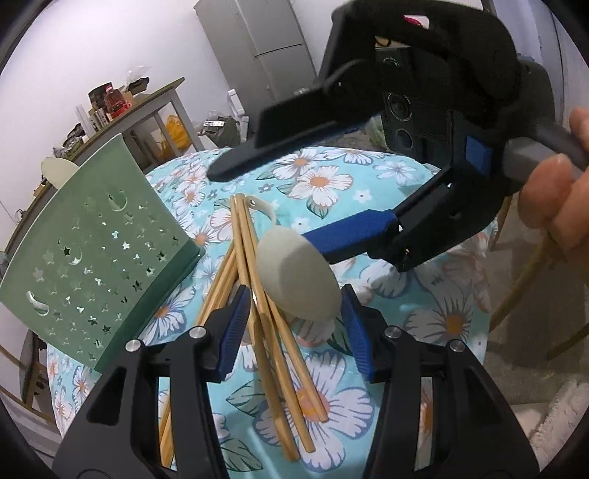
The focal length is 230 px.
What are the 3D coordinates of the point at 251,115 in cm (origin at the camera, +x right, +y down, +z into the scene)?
(-41.6, -112.8, 190.5)

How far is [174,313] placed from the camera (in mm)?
157

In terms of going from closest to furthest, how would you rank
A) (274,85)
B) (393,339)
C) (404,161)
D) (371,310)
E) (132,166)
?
(393,339) → (371,310) → (132,166) → (404,161) → (274,85)

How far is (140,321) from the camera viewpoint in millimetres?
142

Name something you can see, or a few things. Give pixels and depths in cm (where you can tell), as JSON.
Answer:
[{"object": "cream spoon", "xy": [295, 280], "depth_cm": 8.8}, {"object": "green perforated utensil holder", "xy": [99, 251]}, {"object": "floral table", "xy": [324, 184], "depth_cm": 21.6}, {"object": "cream utensil", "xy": [57, 170]}, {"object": "fridge", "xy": [265, 48], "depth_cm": 131.5}]

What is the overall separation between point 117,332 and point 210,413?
0.473ft

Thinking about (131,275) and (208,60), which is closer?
(131,275)

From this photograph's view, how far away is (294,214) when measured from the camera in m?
0.20

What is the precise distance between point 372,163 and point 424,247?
147mm

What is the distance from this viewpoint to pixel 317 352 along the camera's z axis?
11.1 centimetres

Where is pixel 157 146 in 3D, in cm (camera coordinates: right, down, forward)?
(-106.9, -68.2, 141.8)

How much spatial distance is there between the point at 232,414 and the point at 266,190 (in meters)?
0.21

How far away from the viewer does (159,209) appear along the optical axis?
14.8 cm

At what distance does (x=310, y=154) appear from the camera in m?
0.27

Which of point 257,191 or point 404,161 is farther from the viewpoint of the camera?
point 257,191

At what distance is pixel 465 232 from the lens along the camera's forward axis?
0.271 ft

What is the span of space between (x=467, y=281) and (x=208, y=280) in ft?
0.62

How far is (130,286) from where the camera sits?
135 millimetres
